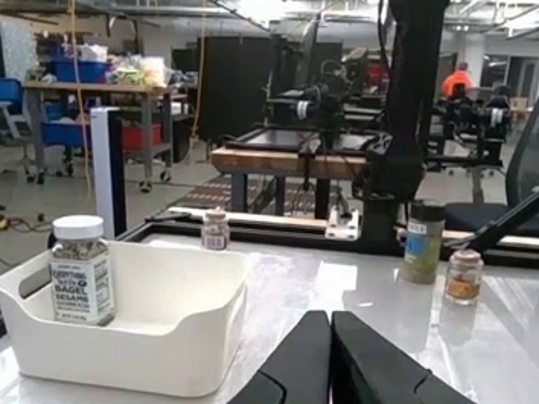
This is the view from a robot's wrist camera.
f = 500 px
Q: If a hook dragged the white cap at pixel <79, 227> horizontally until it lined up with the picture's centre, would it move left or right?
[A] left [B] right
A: [B] right
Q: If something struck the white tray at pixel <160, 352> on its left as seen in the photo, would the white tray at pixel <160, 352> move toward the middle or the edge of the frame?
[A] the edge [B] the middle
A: [B] the middle
